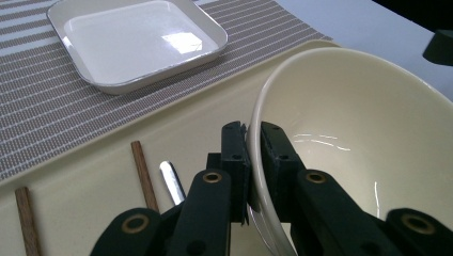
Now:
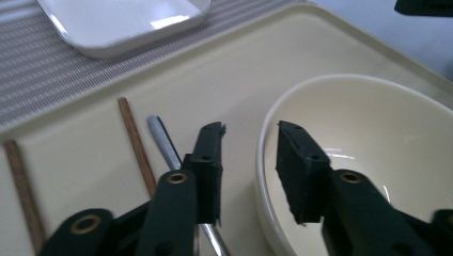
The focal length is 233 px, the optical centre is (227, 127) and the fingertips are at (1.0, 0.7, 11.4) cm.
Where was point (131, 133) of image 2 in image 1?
[144, 182]
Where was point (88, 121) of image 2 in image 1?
[100, 165]
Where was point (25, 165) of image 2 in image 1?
[35, 216]
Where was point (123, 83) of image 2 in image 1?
[137, 125]
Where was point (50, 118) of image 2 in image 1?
[63, 164]
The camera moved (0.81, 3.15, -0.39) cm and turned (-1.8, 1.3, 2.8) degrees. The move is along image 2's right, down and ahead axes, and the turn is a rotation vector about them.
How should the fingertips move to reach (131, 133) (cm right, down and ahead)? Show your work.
Match in image 1: (144, 182)
Lens distortion: small
Without the rotation = (144, 182) rotated by (1.8, -1.3, -2.8) degrees = (141, 179)
Shift in y = 179 - 133 = 46 px
Pixels from centre = 179 - 127 = 52 px
Depth = (focal length * move down - pixels from centre * move ahead) / shift = (233 * 3.15 - 52 * (-0.39)) / 46 = (733.95 - (-20.28)) / 46 = 754.23 / 46 = 16.4 cm
Right of the camera = (x - centre x) * depth / focal length = (131 - 227) * 16.4 / 233 = -6.8 cm
Down from the camera = (y - centre y) * depth / focal length = (133 - 127) * 16.4 / 233 = 0.4 cm
From the fingertips = (right, down, depth) - fingertips = (-6.8, 0.4, 16.4) - (1.0, 0.7, 11.4) = (-7.8, -0.3, 5.0) cm
Would closing now pinch that exact spot? no
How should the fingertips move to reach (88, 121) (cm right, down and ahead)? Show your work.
Match in image 1: (100, 165)
Lens distortion: small
Without the rotation = (100, 165) rotated by (1.8, -1.3, -2.8) degrees = (96, 164)
Shift in y = 164 - 121 = 43 px
Pixels from centre = 164 - 127 = 37 px
Depth = (focal length * move down - pixels from centre * move ahead) / shift = (233 * 3.15 - 37 * (-0.39)) / 43 = (733.95 - (-14.43)) / 43 = 748.38 / 43 = 17.4 cm
Right of the camera = (x - centre x) * depth / focal length = (88 - 227) * 17.4 / 233 = -10.4 cm
Down from the camera = (y - centre y) * depth / focal length = (121 - 127) * 17.4 / 233 = -0.4 cm
From the fingertips = (right, down, depth) - fingertips = (-10.4, -0.4, 17.4) - (1.0, 0.7, 11.4) = (-11.4, -1.1, 6.0) cm
Would closing now pinch that exact spot? no
